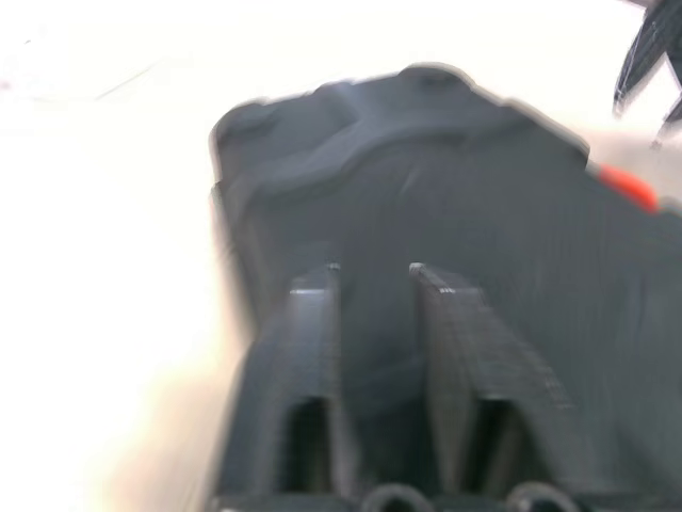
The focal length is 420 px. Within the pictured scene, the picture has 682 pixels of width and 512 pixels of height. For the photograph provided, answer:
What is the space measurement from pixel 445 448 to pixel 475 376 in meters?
0.02

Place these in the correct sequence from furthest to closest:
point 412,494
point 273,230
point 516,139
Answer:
point 516,139 > point 273,230 > point 412,494

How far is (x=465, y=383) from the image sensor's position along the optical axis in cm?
6.1

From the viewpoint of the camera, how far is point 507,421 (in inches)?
2.34

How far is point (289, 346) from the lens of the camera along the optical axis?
6.5cm

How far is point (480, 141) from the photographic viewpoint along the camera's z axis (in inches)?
7.95

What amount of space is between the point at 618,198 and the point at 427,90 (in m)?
0.12

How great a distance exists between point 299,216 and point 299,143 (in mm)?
51

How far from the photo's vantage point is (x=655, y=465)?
99 millimetres

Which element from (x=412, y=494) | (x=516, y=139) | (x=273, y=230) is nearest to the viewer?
(x=412, y=494)

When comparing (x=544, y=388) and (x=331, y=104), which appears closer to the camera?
(x=544, y=388)

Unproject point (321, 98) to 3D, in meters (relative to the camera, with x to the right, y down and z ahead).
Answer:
(-0.011, -0.084, 0.225)

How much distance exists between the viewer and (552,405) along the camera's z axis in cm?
5.8

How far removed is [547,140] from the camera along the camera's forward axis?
20.7 centimetres

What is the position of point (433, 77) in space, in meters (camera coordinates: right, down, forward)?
(0.055, -0.107, 0.249)

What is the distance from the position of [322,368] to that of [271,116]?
0.578ft

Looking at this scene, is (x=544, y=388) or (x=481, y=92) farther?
(x=481, y=92)

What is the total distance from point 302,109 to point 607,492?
203 mm

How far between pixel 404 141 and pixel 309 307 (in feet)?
0.46

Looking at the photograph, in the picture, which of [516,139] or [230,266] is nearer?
[230,266]

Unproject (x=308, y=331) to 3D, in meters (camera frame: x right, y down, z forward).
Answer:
(-0.005, 0.012, 0.068)

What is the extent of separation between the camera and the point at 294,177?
0.579ft

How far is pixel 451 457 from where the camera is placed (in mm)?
68
